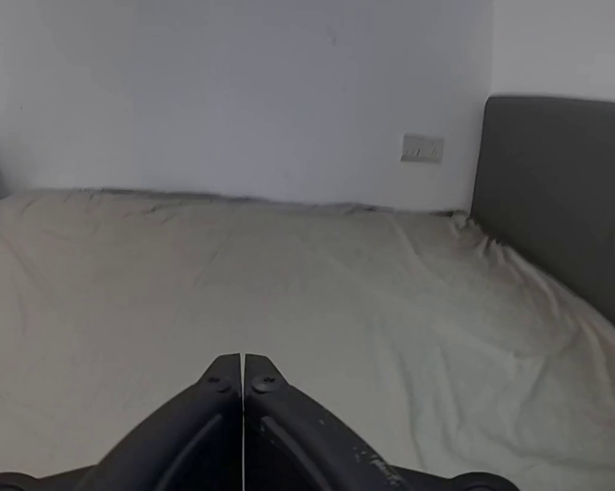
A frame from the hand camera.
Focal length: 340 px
Prompt: Depth of the spot at x=325, y=314 from the viewer?
Response: 669 millimetres

Prompt: Distance of the spot at x=539, y=150 from the lens?
Response: 896 millimetres

Prompt: Distance between the spot at x=378, y=9 and the spot at x=296, y=194 please
Response: 798 millimetres

Prompt: In this image, which is closer: the spot at x=458, y=346 or the spot at x=378, y=9?
Response: the spot at x=458, y=346

Prompt: The spot at x=296, y=194 is less than 2600 millimetres from camera, true? Write 1 for yes and 0 for no.
Response: 1

